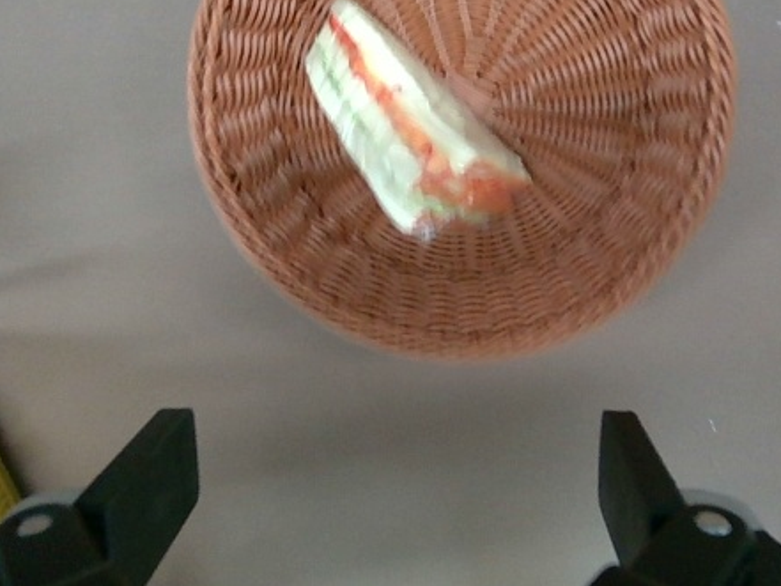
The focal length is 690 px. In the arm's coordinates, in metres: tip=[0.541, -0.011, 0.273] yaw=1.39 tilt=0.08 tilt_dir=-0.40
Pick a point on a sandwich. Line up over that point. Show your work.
Sandwich: at (406, 121)
Going straight down, the gripper lands at: (440, 176)
Offset right in the image ≈ -0.013 m
Offset up in the image ≈ 0.048 m
Image right, in the arm's axes = (cos(yaw), sin(yaw)) = (cos(1.39), sin(1.39)) = (0.180, 0.984)
Image up, in the arm's axes = (-sin(yaw), cos(yaw)) = (-0.984, 0.180)
Move = offset right × image right + offset up × image up = -0.013 × (0.180, 0.984) + 0.048 × (-0.984, 0.180) = (-0.050, -0.004) m
New position = tip + move = (0.541, -0.011) + (-0.050, -0.004) = (0.491, -0.015) m
Length of the move = √((-0.050)² + (-0.004)²) = 0.050 m
Lined up before moving (within 0.02 m)? 0.050 ≥ 0.02, so no
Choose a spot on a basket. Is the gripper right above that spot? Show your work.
Basket: at (627, 32)
Going straight down, the gripper lands at: (440, 176)
Offset right in the image ≈ 0.110 m
Offset up in the image ≈ 0.088 m
Image right, in the arm's axes = (cos(yaw), sin(yaw)) = (cos(1.39), sin(1.39)) = (0.180, 0.984)
Image up, in the arm's axes = (-sin(yaw), cos(yaw)) = (-0.984, 0.180)
Move = offset right × image right + offset up × image up = 0.110 × (0.180, 0.984) + 0.088 × (-0.984, 0.180) = (-0.067, 0.124) m
New position = tip + move = (0.541, -0.011) + (-0.067, 0.124) = (0.474, 0.113) m
Length of the move = √((-0.067)² + 0.124²) = 0.141 m
Lined up (within 0.02 m)? 0.141 ≥ 0.02, so no
